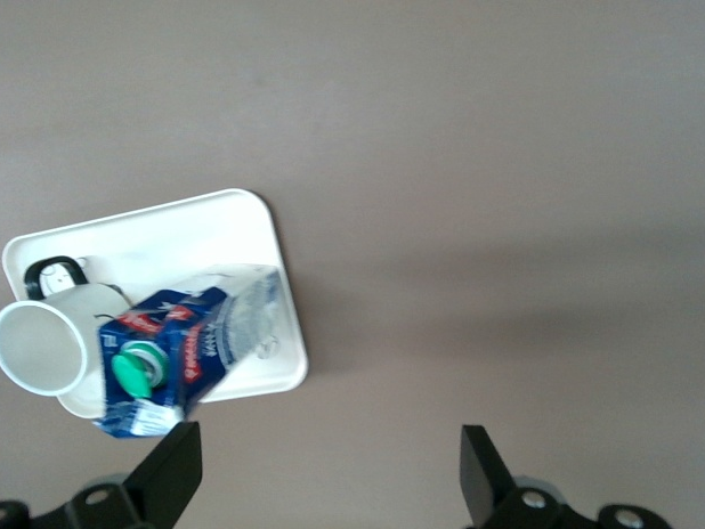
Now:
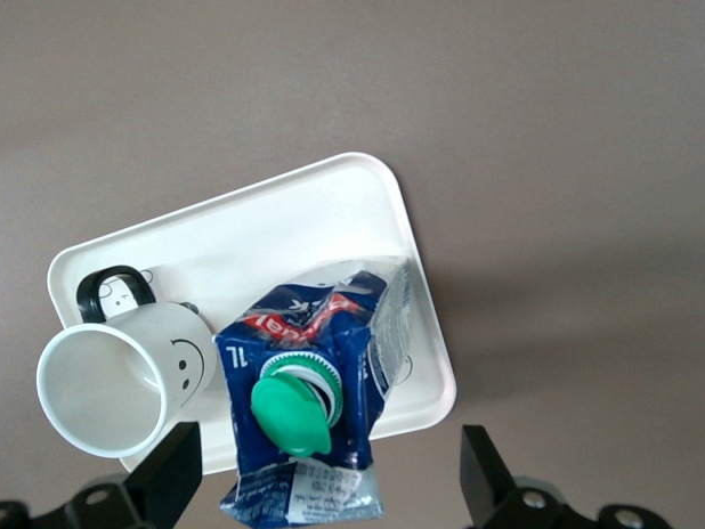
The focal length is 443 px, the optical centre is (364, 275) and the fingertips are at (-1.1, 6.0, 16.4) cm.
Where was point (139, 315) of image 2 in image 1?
[72, 294]
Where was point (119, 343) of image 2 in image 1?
[53, 316]
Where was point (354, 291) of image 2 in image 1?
[193, 303]
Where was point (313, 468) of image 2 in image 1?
[147, 405]
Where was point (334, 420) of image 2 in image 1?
[158, 380]
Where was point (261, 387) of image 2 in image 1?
[115, 359]
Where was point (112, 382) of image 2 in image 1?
[50, 343]
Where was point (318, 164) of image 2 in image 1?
[209, 195]
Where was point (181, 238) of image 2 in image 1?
[110, 237]
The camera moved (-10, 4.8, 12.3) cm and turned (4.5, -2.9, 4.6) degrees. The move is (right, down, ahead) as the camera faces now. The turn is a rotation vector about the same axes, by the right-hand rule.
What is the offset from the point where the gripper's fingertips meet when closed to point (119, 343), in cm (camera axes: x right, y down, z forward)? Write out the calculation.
Match in image 1: (53, 316)
Lens distortion: small, but the shift is too small to rely on once the turn is undone
Depth: about 34.3 cm
Right of the camera: about -19.2 cm
Down from the camera: about 5.4 cm
Offset = (right, down, depth) - fingertips = (-19.2, 5.4, 34.3) - (-1.1, 6.0, 16.4) = (-18.1, -0.6, 17.9) cm
Between the fingers? no
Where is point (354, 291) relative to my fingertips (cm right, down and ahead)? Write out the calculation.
Match in image 1: (193, 303)
Lens distortion: small
Without the rotation = (193, 303) rotated by (-4.5, 2.9, -4.6) degrees = (221, 350)
Shift in x = 221 - 354 = -133 px
Pixels from centre = 221 - 364 = -143 px
Depth = (focal length * move right - pixels from centre * move ahead) / shift = (443 * (-10) - (-143) * 12.3) / (-133) = (-4430 - (-1758.9)) / (-133) = -2671.1 / (-133) = 20.1 cm
Right of the camera = (x - centre x) * depth / focal length = (354 - 364) * 20.1 / 443 = -0.5 cm
Down from the camera = (y - centre y) * depth / focal length = (291 - 275) * 20.1 / 443 = 0.7 cm
Offset = (right, down, depth) - fingertips = (-0.5, 0.7, 20.1) - (-1.1, 6.0, 16.4) = (0.6, -5.3, 3.7) cm
Between the fingers? no
